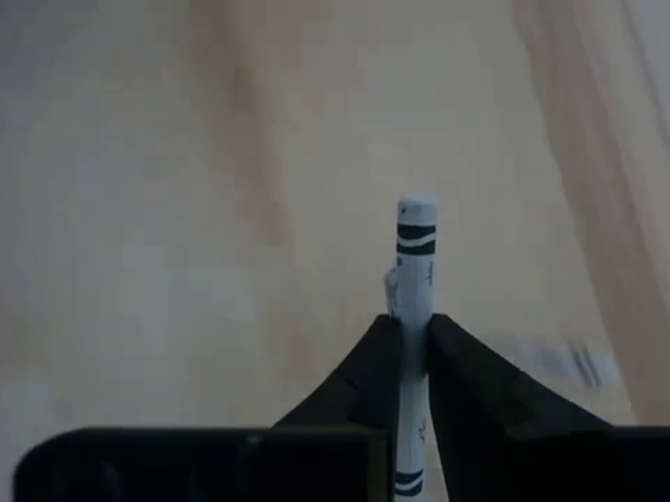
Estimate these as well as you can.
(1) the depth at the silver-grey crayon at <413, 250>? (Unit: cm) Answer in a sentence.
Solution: The range from the camera to the silver-grey crayon at <413, 250> is 9.7 cm.
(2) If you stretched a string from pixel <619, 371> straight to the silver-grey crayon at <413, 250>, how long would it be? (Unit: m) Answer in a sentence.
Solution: The 3D distance between pixel <619, 371> and the silver-grey crayon at <413, 250> comes to 0.120 m.
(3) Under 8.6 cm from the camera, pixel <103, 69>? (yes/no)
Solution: No.
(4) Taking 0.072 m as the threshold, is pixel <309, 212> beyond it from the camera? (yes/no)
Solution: Yes.
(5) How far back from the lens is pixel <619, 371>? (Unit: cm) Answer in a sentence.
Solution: Pixel <619, 371> lies at roughly 16.1 cm from the camera.
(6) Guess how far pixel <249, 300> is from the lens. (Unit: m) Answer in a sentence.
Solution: Pixel <249, 300> is at a depth of 0.164 m.
